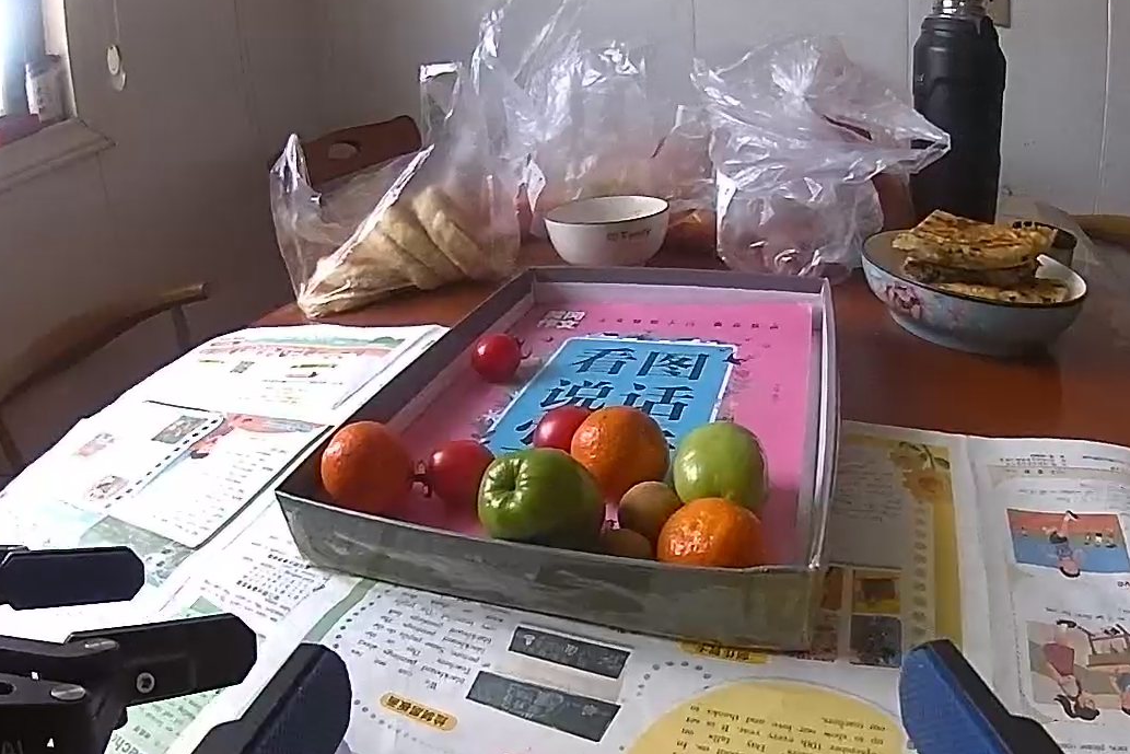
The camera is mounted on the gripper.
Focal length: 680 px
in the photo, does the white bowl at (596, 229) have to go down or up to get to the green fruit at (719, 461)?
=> down
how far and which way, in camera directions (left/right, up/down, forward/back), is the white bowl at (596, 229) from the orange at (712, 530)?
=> left 2.2 in, up 8.4 in and forward 12.6 in
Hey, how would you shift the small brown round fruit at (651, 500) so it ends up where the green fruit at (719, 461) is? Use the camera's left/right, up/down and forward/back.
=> right 1.0 in, up 0.6 in and back 0.1 in
